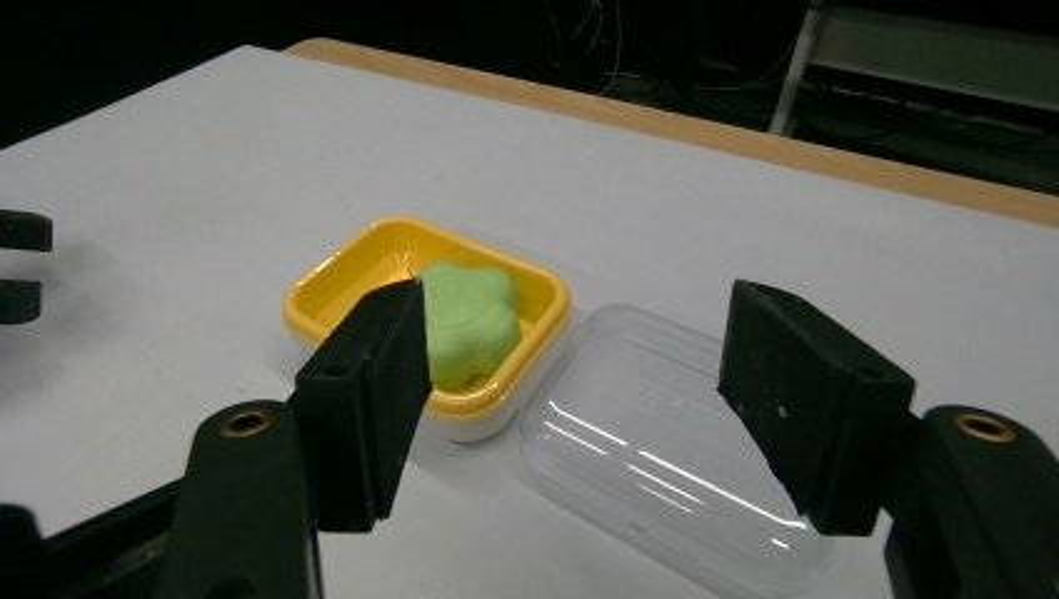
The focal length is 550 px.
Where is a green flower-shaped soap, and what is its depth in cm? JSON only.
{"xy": [473, 320], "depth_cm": 23.9}
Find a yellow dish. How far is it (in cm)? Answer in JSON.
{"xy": [388, 253], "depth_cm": 31.4}
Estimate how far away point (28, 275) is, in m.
0.35
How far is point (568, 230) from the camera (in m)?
0.35
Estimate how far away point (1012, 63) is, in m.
1.23
